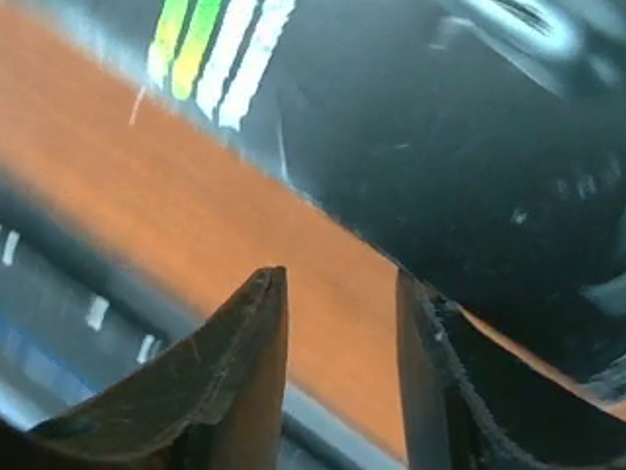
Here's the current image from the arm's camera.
Estimate the distance between the camera and point (374,439).
Answer: It's 26.3 cm away.
Which is the more faraway one, point (251,329) or point (175,398)?
Answer: Probably point (251,329).
Which is more close to camera, point (437,67) or point (186,312)?
Answer: Pretty sure it's point (437,67).
